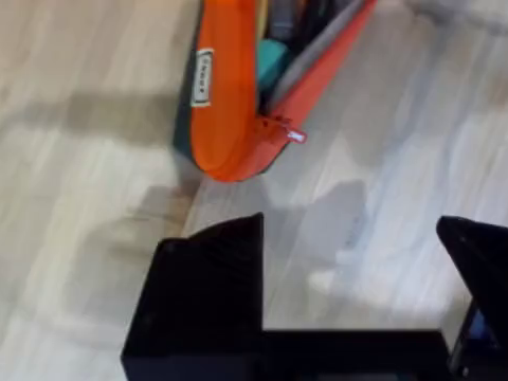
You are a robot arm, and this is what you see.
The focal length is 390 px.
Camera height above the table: 30.2 centimetres.
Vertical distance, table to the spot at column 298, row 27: 4.0 centimetres.
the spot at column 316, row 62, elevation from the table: 9.5 centimetres.
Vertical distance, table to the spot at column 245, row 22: 9.1 centimetres.
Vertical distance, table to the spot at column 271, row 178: 0.0 centimetres.
